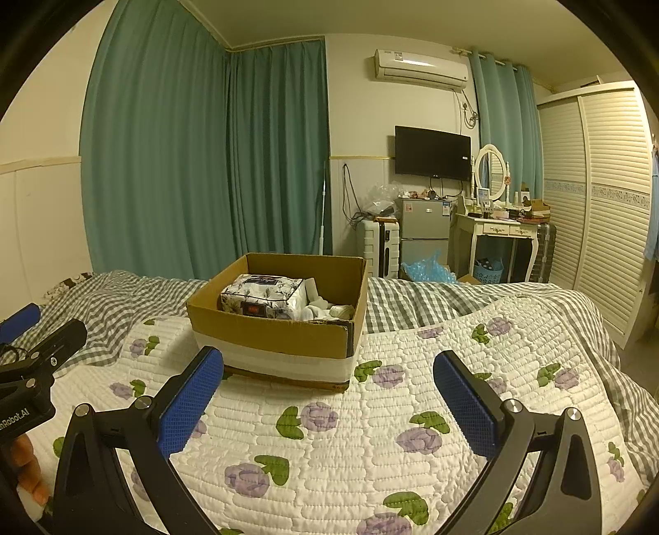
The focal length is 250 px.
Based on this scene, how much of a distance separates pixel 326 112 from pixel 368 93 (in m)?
0.407

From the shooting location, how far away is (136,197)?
945 mm

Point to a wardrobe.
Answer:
[610,197]

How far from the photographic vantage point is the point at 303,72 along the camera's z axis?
1.719 metres

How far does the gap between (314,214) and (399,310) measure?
72.20 inches

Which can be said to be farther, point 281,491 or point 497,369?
point 497,369

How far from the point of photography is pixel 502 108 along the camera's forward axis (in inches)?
62.06

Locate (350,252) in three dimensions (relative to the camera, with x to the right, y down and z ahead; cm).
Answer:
(19.0, -20.6, 221.2)

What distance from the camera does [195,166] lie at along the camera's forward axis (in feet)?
4.803

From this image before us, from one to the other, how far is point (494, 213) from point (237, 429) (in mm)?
2213

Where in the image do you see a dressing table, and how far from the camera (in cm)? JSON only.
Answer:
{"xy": [498, 234], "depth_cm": 165.4}

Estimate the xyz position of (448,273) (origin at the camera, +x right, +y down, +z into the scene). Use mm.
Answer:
(759, -17, 1493)

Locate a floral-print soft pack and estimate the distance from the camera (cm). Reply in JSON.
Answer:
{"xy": [263, 294], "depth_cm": 35.2}

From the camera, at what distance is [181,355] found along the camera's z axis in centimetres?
33.4

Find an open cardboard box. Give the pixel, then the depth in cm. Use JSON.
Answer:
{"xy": [271, 333], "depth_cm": 26.2}

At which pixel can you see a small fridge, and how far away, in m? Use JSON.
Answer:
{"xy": [424, 234], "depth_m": 1.754}

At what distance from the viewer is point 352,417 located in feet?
0.856

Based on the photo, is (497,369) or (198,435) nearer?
(198,435)

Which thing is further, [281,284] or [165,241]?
[165,241]

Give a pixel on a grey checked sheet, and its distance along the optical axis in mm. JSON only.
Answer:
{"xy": [432, 300], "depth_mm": 468}

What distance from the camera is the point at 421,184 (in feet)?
6.464

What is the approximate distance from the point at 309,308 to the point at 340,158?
1.916 metres

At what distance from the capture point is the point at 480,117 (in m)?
1.696
